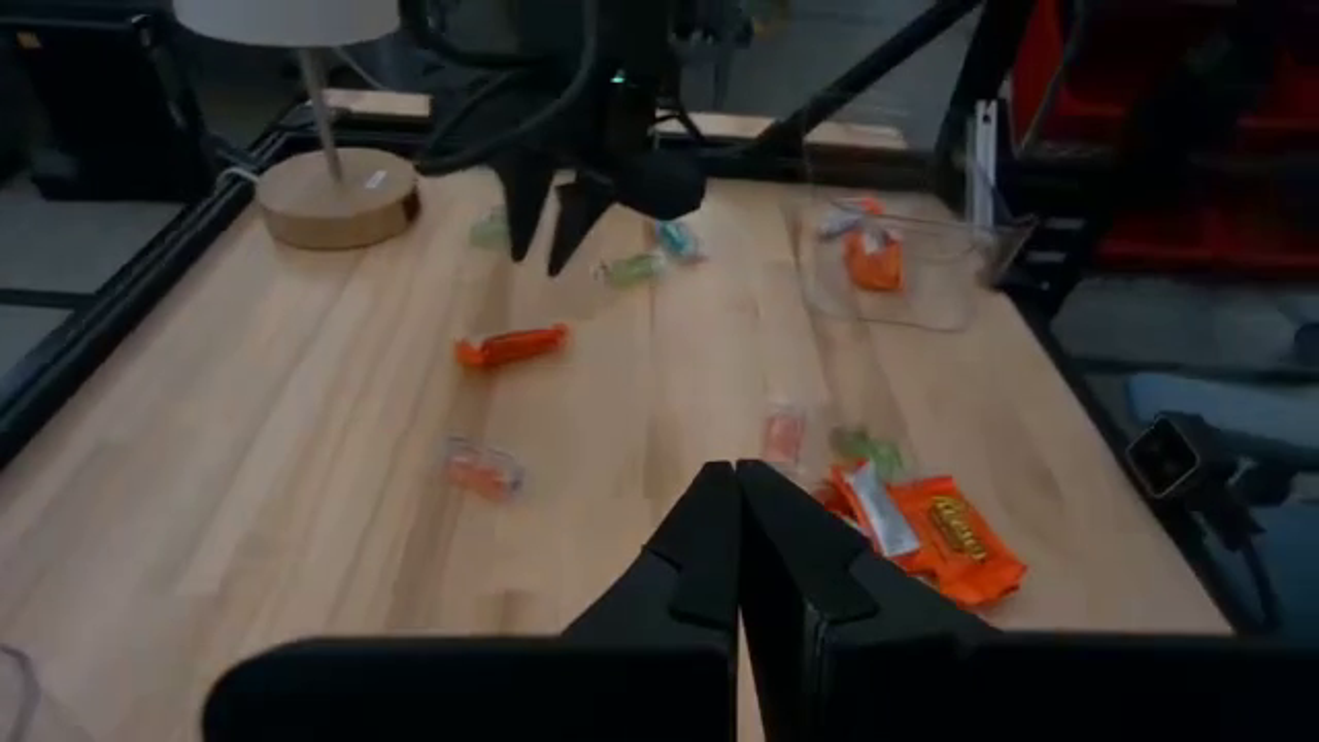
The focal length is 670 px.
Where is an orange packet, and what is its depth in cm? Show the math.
Pixel: (963, 557)
Edge pixels: (894, 485), (992, 601)
Size in pixels = √((992 − 894)² + (601 − 485)²) = 152 px
Real size ≈ 8.5 cm
Distance = focal length × real size / size in pixels = 670 × 8.5 / 152 = 37.5 cm
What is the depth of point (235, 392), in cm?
45.4
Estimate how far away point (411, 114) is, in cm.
77.6
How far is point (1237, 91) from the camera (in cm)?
69.2
